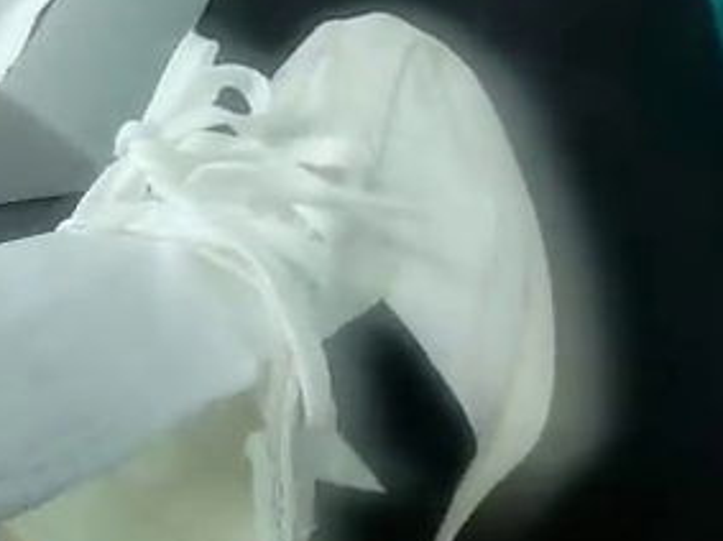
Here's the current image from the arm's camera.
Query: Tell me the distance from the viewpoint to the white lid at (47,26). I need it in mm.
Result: It's 206 millimetres away.
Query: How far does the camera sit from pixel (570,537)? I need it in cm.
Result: Roughly 15.3 centimetres.
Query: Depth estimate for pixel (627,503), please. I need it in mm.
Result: That's 152 millimetres.
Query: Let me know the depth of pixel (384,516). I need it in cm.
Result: Pixel (384,516) sits about 17.3 centimetres away.
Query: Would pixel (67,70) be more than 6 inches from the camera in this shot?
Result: yes
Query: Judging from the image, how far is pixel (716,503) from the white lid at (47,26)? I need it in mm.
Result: Somewhere around 336 millimetres.
